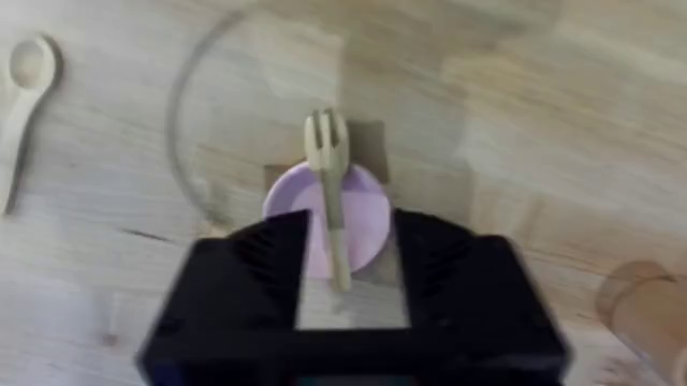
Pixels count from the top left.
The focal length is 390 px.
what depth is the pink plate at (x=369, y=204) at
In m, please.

0.246m

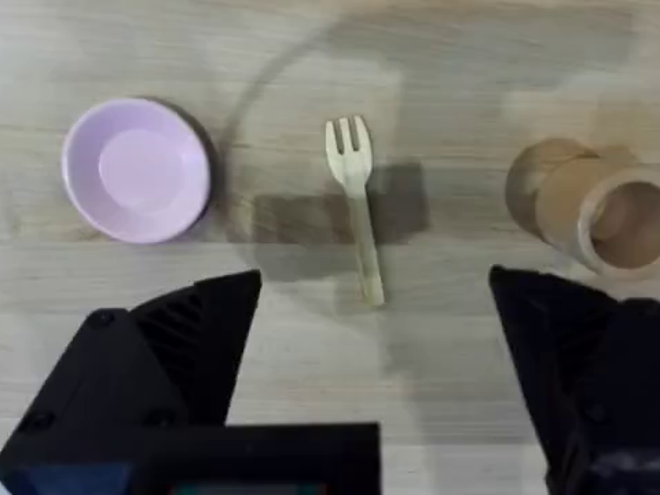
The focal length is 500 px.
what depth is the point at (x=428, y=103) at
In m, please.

0.279m

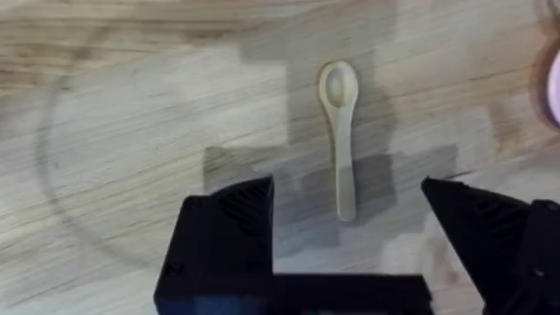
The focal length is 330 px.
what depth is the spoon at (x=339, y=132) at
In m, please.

0.225m

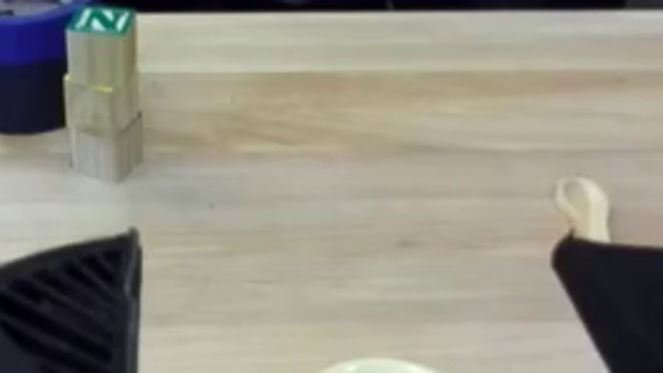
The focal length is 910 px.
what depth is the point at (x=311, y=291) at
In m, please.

0.434m

